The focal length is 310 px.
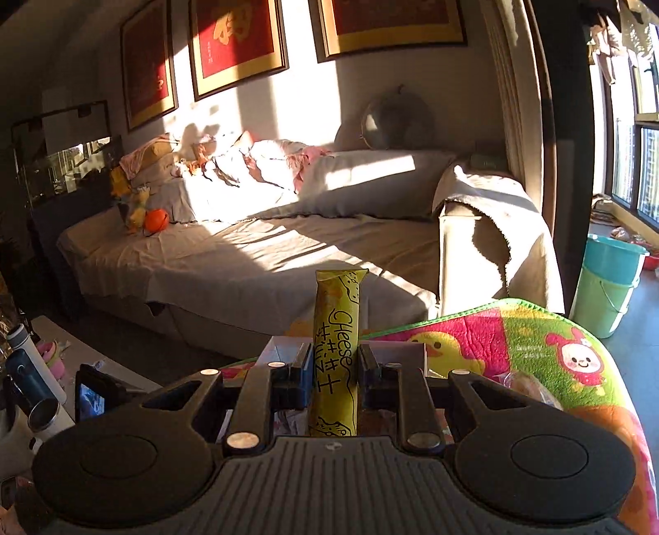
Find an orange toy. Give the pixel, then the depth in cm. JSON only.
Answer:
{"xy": [155, 220], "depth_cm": 159.0}

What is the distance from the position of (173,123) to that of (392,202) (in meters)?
1.653

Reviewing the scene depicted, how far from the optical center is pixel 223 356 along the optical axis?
1188 mm

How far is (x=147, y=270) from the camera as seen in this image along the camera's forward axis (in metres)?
1.148

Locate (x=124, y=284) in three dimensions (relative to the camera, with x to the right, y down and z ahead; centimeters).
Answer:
(-103.9, 3.0, 127.1)

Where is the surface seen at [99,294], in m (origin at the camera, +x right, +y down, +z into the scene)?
(-1.442, 0.100, 1.486)

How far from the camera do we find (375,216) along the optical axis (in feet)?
4.180

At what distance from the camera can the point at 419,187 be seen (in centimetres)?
116.7

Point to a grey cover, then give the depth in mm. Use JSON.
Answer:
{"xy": [255, 247], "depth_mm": 1115}

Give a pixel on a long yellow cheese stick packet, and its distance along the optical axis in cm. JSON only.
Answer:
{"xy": [336, 329], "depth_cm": 13.0}

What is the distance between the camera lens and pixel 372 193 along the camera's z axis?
125.7 centimetres

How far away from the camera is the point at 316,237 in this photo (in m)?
1.109

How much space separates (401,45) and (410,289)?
1.168 metres

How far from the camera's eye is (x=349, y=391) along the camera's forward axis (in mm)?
121

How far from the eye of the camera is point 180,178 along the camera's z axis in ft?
5.560

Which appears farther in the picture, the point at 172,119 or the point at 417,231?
the point at 172,119

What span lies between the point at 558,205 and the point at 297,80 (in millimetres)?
1362

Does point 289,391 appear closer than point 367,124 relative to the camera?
Yes

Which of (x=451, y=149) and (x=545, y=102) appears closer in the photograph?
(x=545, y=102)

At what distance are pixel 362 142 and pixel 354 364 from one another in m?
1.447
